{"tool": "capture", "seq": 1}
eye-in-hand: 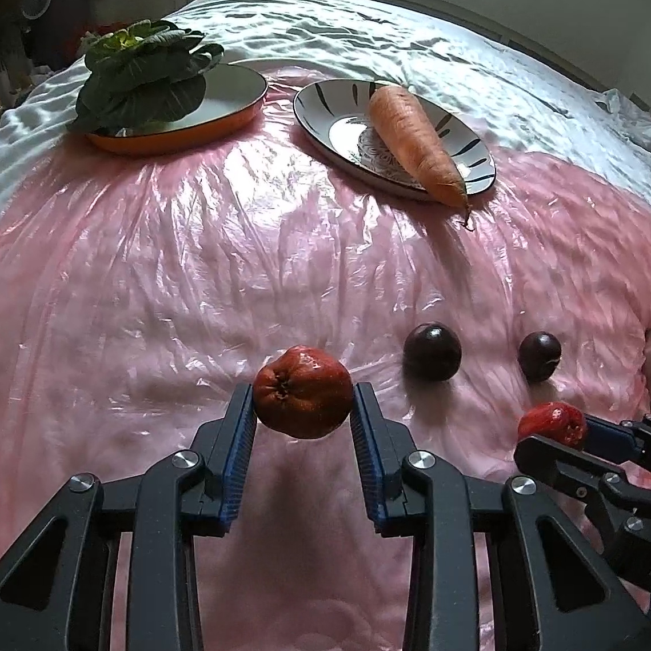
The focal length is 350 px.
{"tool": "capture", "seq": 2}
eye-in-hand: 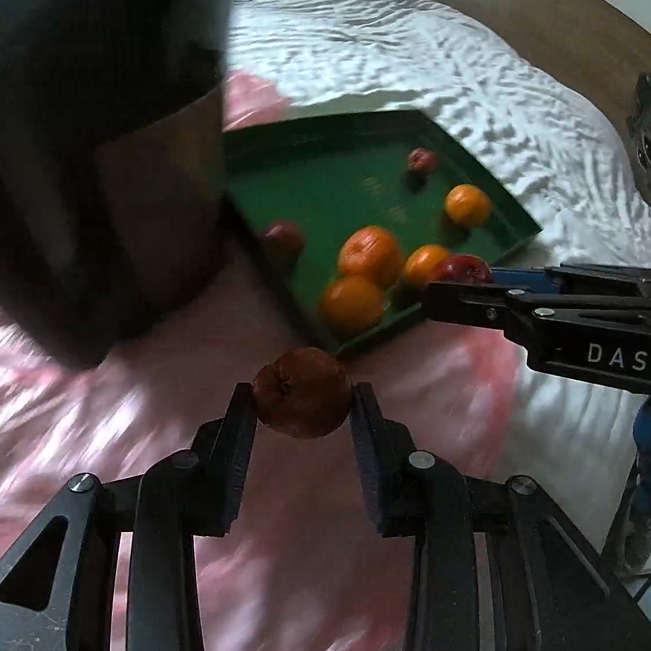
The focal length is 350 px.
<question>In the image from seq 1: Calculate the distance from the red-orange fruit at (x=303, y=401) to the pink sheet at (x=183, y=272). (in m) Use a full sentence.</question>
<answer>The distance separating the red-orange fruit at (x=303, y=401) and the pink sheet at (x=183, y=272) is roughly 0.091 m.</answer>
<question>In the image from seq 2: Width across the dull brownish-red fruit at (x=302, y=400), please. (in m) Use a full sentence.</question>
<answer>The real width of the dull brownish-red fruit at (x=302, y=400) is roughly 0.031 m.</answer>
